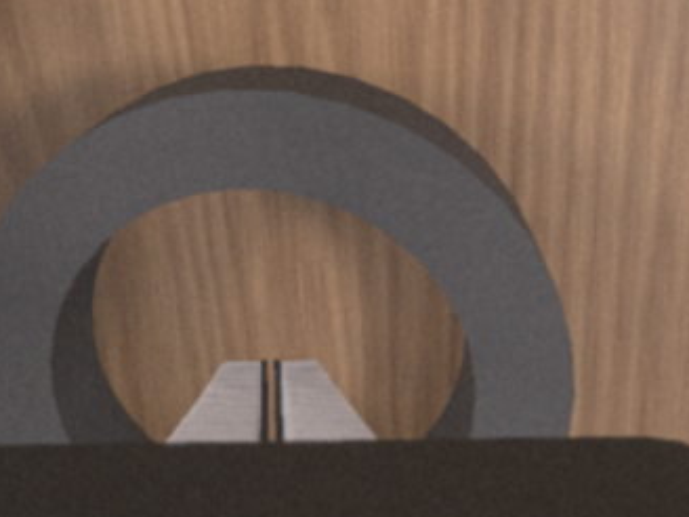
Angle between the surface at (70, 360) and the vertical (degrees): 0
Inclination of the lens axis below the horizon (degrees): 68
